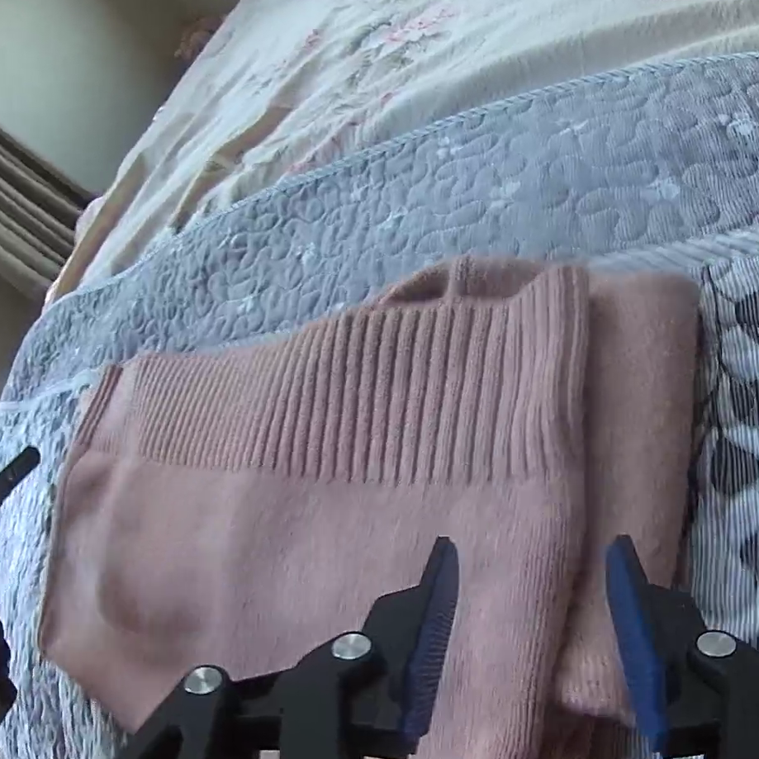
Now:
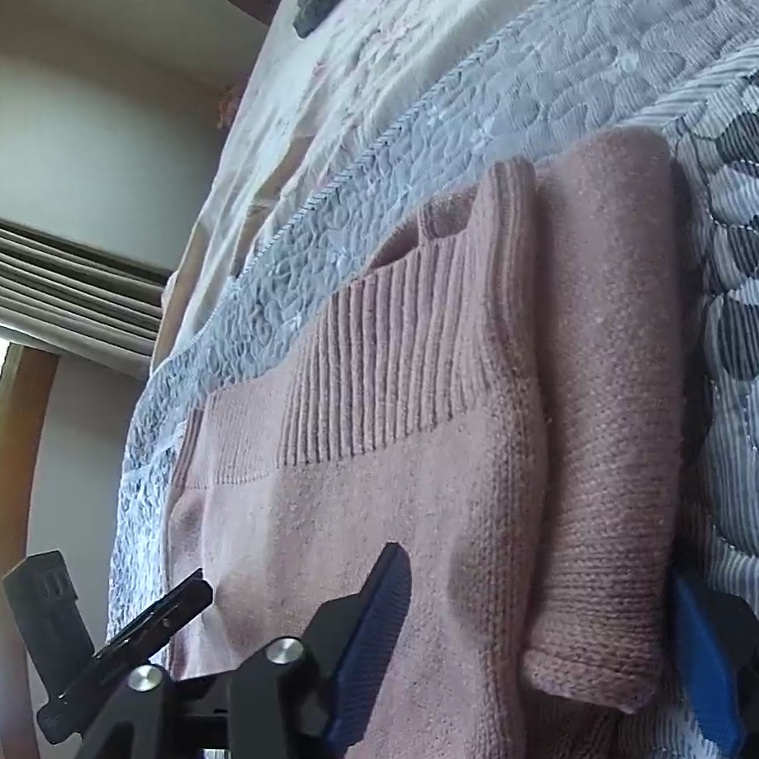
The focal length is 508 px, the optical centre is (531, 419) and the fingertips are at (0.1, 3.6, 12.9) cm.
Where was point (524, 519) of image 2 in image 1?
[566, 580]
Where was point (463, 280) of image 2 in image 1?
[505, 355]
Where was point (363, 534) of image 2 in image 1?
[366, 561]
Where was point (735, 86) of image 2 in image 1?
out of view
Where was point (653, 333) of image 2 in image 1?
[677, 458]
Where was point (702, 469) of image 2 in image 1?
[685, 554]
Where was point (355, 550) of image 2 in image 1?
[354, 574]
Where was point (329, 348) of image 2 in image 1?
[332, 368]
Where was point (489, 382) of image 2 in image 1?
[548, 468]
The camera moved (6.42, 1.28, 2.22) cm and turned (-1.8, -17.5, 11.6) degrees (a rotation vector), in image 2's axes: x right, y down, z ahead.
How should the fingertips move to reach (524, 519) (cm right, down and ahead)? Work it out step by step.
Match in image 1: (566, 580)
Lens distortion: small
Corrected for the turn = (566, 580) rotated by (1.8, 17.5, -11.6) degrees = (762, 547)
Shift in x = 762 - 524 = 238 px
Pixels from centre = 762 - 531 = 231 px
Depth = (focal length * move right - pixels from centre * move ahead) / shift = (508 * 6.42 - 231 * 2.22) / 238 = (3261.36 - 512.82) / 238 = 2748.54 / 238 = 11.5 cm
Right of the camera = (x - centre x) * depth / focal length = (524 - 531) * 11.5 / 508 = -0.2 cm
Down from the camera = (y - centre y) * depth / focal length = (519 - 419) * 11.5 / 508 = 2.3 cm
From the fingertips = (right, down, depth) - fingertips = (-0.2, 2.3, 11.5) - (0.1, 3.6, 12.9) = (-0.3, -1.3, -1.4) cm
Would the fingertips close on that exact spot? maybe
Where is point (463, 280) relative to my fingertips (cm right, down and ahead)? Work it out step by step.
Match in image 1: (505, 355)
Lens distortion: small
Corrected for the turn = (505, 355) rotated by (1.8, 17.5, -11.6) degrees = (647, 327)
Shift in x = 647 - 463 = 184 px
Pixels from centre = 647 - 531 = 116 px
Depth = (focal length * move right - pixels from centre * move ahead) / shift = (508 * 6.42 - 116 * 2.22) / 184 = (3261.36 - 257.52) / 184 = 3003.84 / 184 = 16.3 cm
Right of the camera ≈ -2.3 cm
Down from the camera ≈ -4.6 cm
From the fingertips = (right, down, depth) - fingertips = (-2.3, -4.6, 16.3) - (0.1, 3.6, 12.9) = (-2.4, -8.2, 3.4) cm
Would the fingertips close on that exact spot? no
